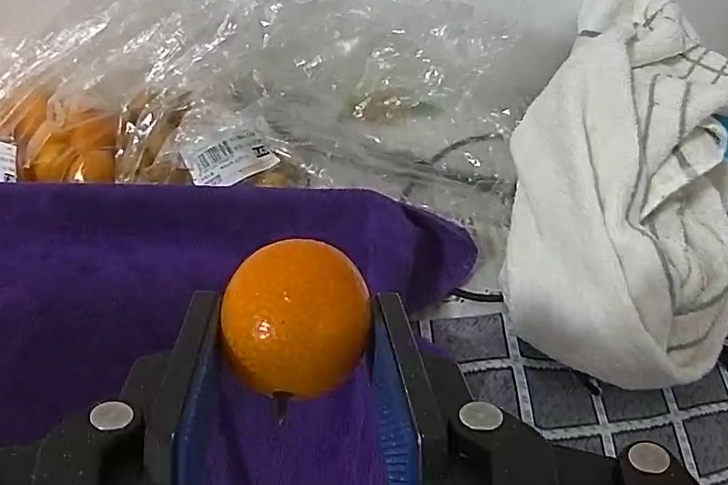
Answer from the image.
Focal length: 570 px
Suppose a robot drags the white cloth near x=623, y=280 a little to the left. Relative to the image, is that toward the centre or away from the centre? toward the centre
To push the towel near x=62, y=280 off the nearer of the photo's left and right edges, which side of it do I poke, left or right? right
